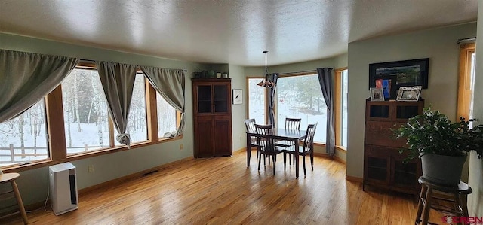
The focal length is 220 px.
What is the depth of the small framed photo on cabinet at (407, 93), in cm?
290.6
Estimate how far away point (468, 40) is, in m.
2.648
